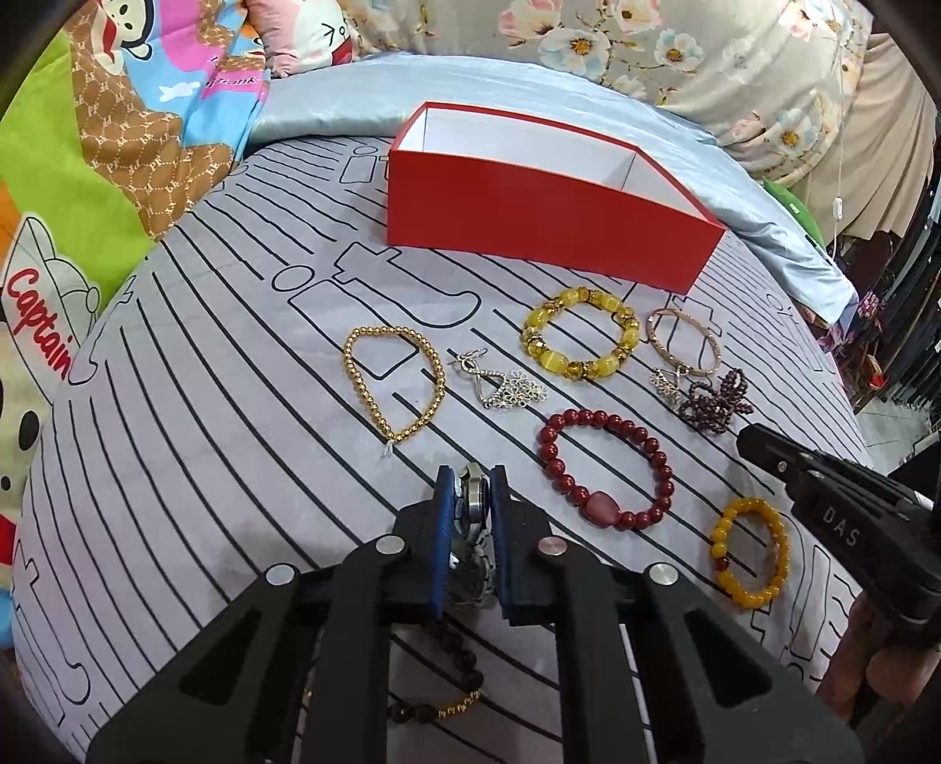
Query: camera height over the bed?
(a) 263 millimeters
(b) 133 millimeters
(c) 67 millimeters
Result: (b)
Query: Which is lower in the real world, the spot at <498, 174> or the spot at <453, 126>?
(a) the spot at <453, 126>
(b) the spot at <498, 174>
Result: (a)
